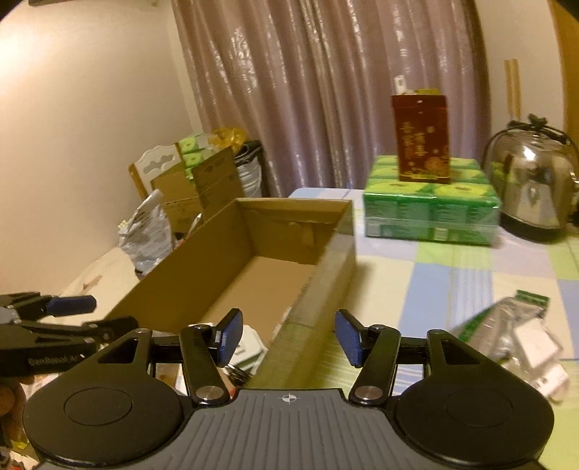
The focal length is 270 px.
[INFO] real distance the red carton at (421, 139) to the spot at (498, 110): 0.966m
[INFO] real distance the spot at (504, 156) to the spot at (455, 201): 0.180m
[INFO] real distance the spot at (273, 376) to the spot at (380, 341): 0.152m
[INFO] real distance the spot at (237, 124) to the spot at (174, 292): 1.542m
[INFO] camera range to the spot at (380, 341): 0.083m
[INFO] farther one between the red carton at (421, 139) and the spot at (237, 124): the spot at (237, 124)
[INFO] viewer distance to the spot at (174, 292): 0.370m
[INFO] sensor-to-spot at (455, 201) distance: 0.401m
